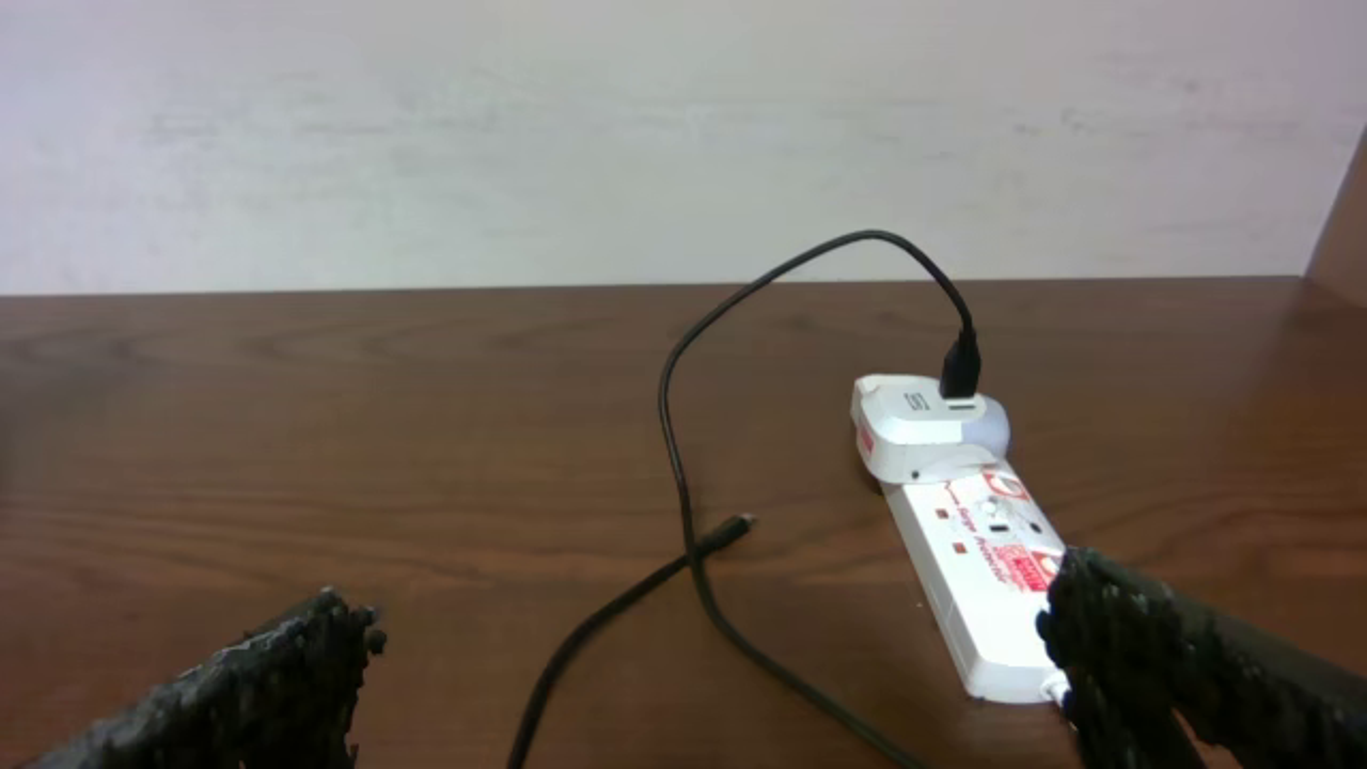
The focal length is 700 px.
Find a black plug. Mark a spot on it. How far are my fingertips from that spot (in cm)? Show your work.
Where the fingertips would meet: at (675, 636), depth ≈ 9.5 cm
Black plug: at (962, 372), depth ≈ 33.8 cm
Forward = object depth − fingertip depth = 33.8 − 9.5 = 24.3 cm
Right of the fingertips ≈ 14.0 cm
Down from the fingertips ≈ -3.9 cm
Straight-line distance = √(forward² + right² + down²) = √(24.3² + 14.0² + (-3.9)²) = 28.3 cm
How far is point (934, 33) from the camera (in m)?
0.509
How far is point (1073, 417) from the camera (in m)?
0.426
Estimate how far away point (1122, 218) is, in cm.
57.7
